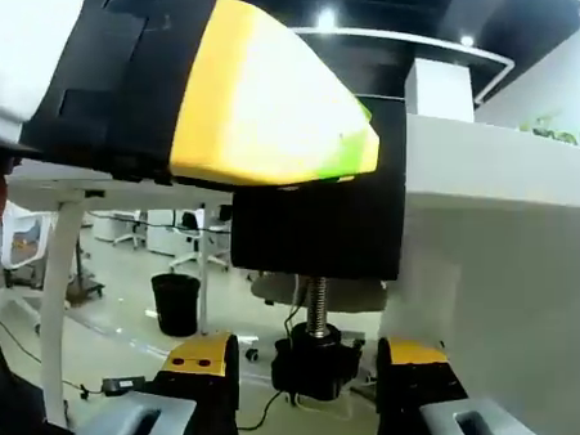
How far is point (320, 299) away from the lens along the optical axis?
0.314 ft

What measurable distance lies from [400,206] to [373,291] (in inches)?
37.77

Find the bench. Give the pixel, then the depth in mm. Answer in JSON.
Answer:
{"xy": [530, 174], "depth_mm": 60}

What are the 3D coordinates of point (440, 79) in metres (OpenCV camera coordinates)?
(1.815, -1.690, 2.630)

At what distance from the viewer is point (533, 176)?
2.34 inches

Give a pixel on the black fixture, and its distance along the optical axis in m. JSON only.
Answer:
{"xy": [318, 225], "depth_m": 0.070}

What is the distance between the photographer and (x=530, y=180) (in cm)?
6.0

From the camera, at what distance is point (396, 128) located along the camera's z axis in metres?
0.07

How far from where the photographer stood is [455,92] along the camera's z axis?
2.61 m

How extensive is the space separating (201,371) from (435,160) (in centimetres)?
9.7

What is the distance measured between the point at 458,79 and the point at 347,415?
11.748ft

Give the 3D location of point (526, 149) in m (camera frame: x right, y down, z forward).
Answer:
(0.075, -0.021, 0.060)

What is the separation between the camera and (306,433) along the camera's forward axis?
663 mm

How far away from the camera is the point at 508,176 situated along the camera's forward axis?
0.06 metres

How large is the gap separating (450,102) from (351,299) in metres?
2.94

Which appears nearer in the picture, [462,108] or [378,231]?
[378,231]

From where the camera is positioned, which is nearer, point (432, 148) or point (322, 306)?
point (432, 148)

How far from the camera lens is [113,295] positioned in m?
1.57

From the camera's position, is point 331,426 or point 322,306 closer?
point 322,306
